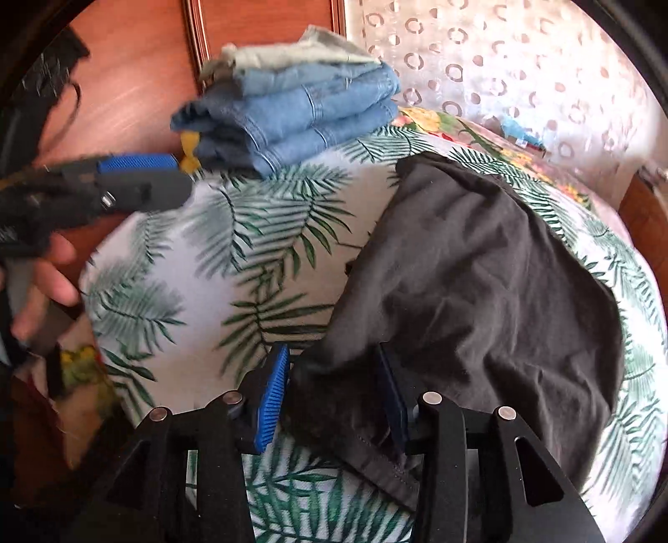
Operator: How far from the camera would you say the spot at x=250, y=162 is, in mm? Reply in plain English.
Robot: The depth of the spot at x=250, y=162 is 244mm.
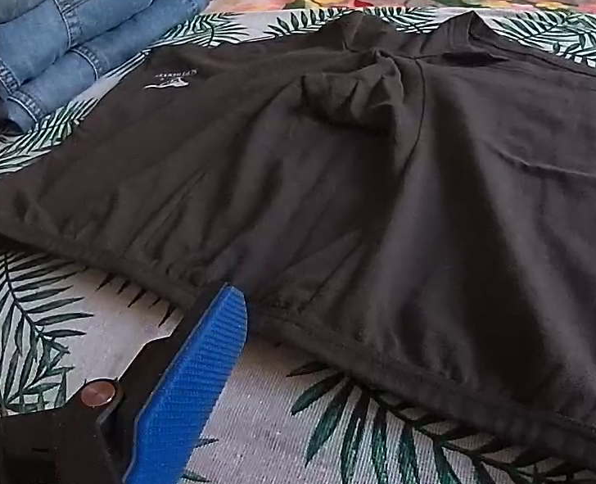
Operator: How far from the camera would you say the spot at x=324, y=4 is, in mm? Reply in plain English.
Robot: The depth of the spot at x=324, y=4 is 1123mm.
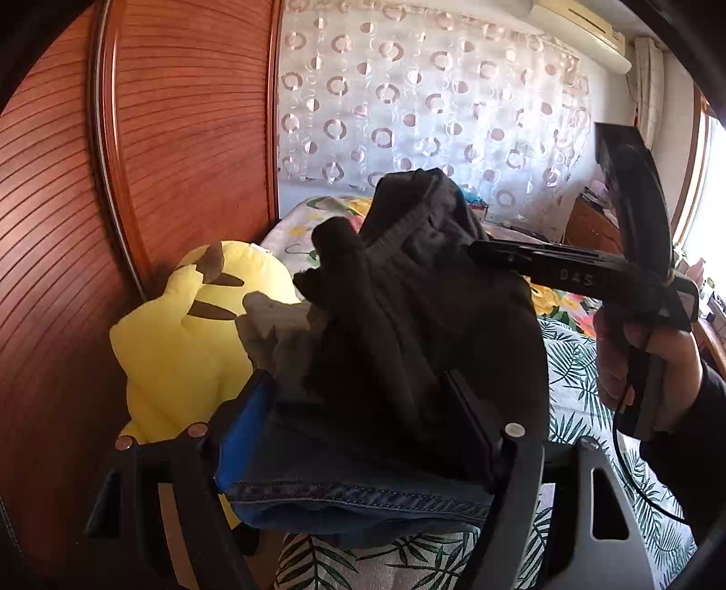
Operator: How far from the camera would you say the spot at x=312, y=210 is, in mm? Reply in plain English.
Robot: The depth of the spot at x=312, y=210 is 1021mm.
